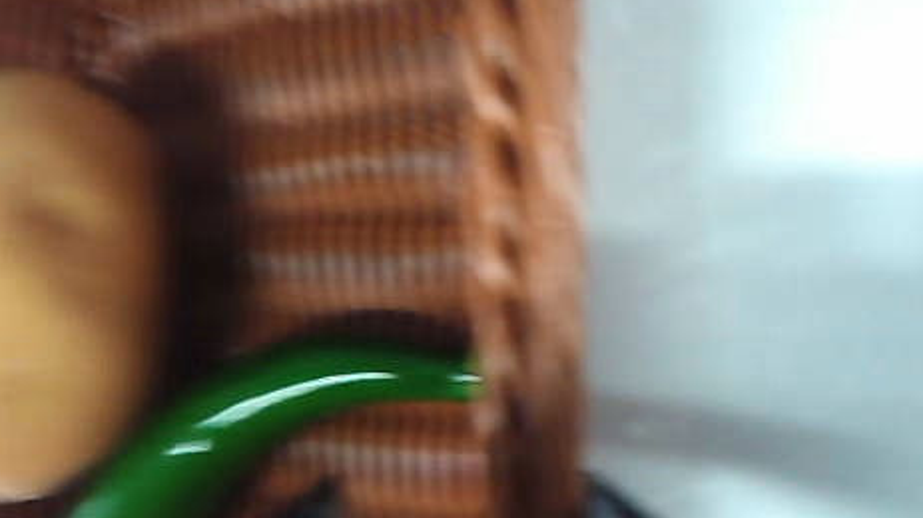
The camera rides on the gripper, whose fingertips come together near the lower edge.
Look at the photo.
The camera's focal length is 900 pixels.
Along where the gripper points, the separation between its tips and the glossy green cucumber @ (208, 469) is 5.2 centimetres.
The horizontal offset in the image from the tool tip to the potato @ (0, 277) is 8.7 centimetres left.
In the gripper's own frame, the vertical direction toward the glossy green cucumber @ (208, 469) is down.
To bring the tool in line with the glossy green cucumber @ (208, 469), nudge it left.
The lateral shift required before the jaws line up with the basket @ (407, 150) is 1.1 centimetres left.
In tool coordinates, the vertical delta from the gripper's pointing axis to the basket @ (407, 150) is 3.8 centimetres up.
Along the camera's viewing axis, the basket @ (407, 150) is 19.2 centimetres out.
